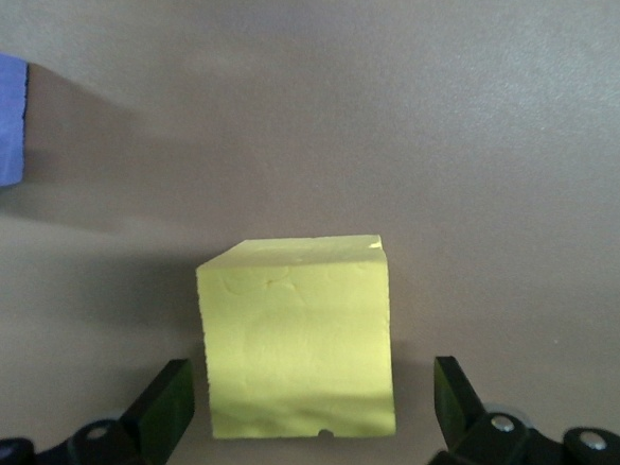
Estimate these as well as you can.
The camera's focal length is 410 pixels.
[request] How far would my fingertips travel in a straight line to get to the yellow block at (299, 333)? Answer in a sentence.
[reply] Distance from the claw tips to the yellow block at (299, 333) is estimated at 4.5 centimeters.
